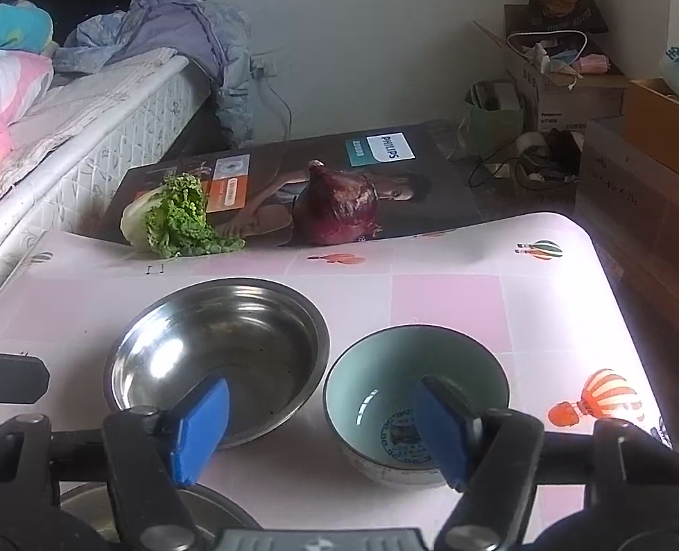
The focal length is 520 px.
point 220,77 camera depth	142cm
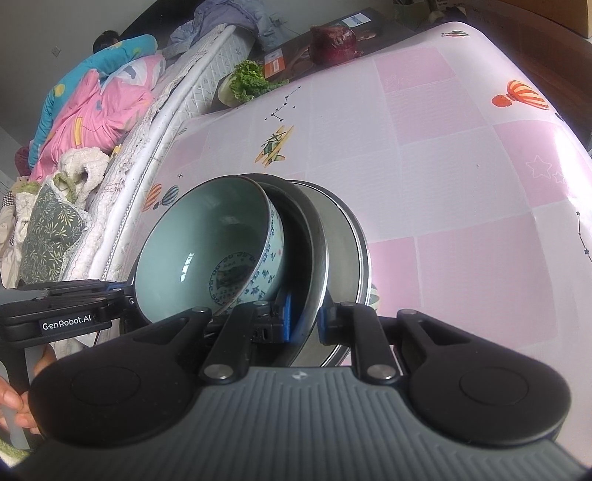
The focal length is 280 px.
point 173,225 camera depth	19cm
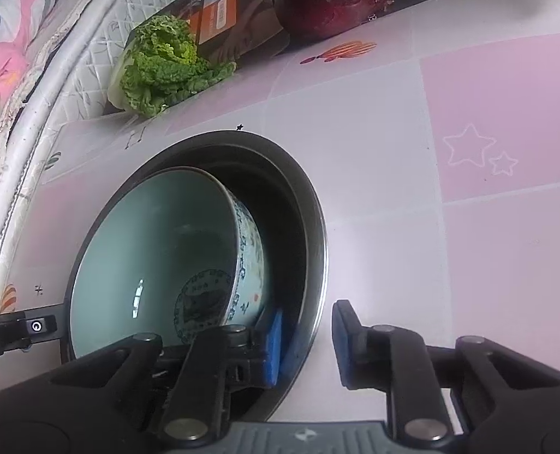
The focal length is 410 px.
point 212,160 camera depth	19cm
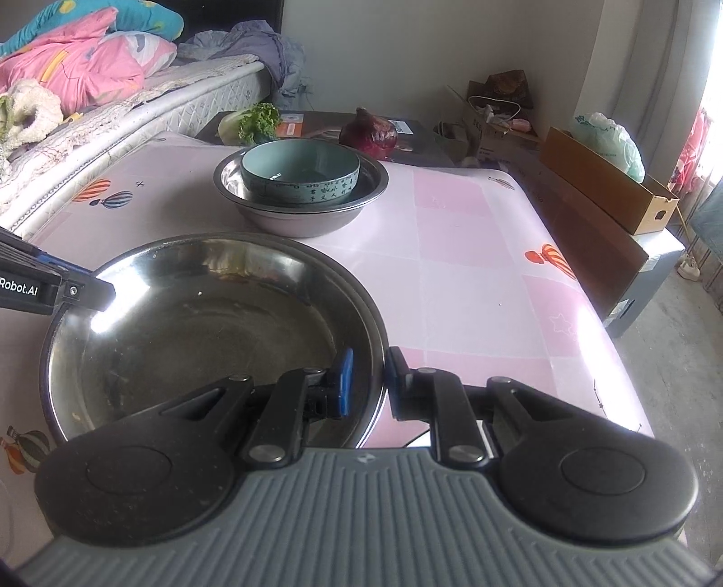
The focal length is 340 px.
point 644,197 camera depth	58cm
